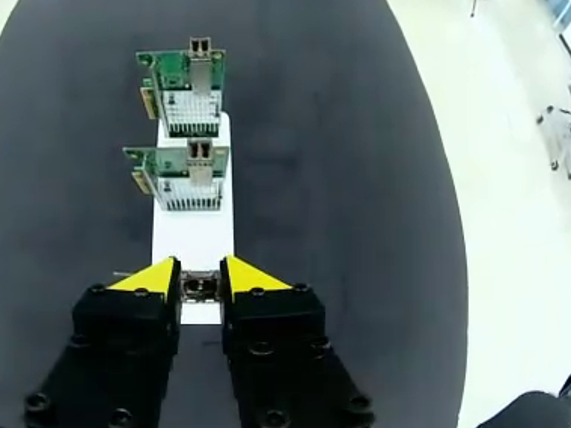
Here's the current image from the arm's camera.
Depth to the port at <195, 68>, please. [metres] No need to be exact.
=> 0.21
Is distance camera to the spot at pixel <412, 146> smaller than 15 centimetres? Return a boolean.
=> false
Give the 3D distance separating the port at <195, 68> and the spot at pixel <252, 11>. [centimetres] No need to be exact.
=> 26
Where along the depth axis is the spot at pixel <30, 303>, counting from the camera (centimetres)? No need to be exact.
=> 25
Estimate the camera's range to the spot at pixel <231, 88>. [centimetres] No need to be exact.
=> 35
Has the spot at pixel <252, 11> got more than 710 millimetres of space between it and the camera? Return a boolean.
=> false
